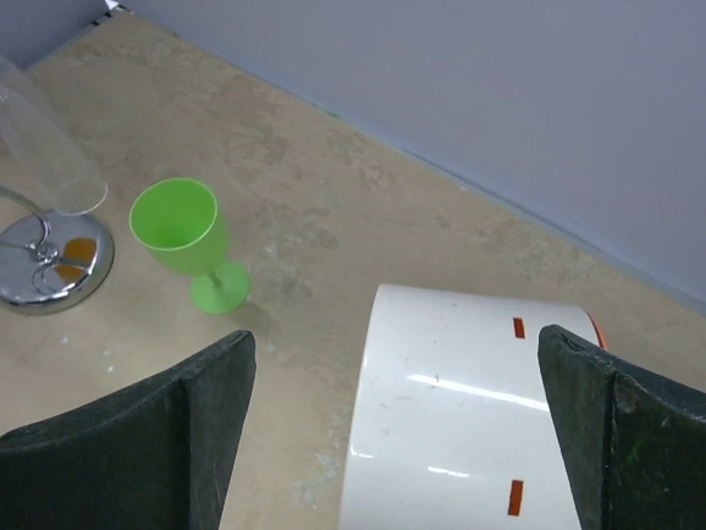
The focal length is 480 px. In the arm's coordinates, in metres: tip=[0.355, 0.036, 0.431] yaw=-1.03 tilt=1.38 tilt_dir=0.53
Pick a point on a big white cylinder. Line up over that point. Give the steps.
Big white cylinder: pixel (469, 410)
Where the gripper would land: (379, 436)
Offset right in the picture ≈ 0.057 m
Offset up in the picture ≈ 0.016 m
Picture right, in the arm's axes = (cos(yaw), sin(yaw)) = (cos(-1.03), sin(-1.03)) = (0.515, -0.857)
Picture up, in the arm's axes = (-sin(yaw), cos(yaw)) = (0.857, 0.515)
Move = offset right × picture right + offset up × picture up = 0.057 × (0.515, -0.857) + 0.016 × (0.857, 0.515) = (0.043, -0.041) m
Goal = tip + move = (0.355, 0.036) + (0.043, -0.041) = (0.398, -0.005) m
Length of the move = √(0.043² + (-0.041)²) = 0.059 m
Lined up to begin with (within 0.02 m)? 0.059 ≥ 0.02, so no
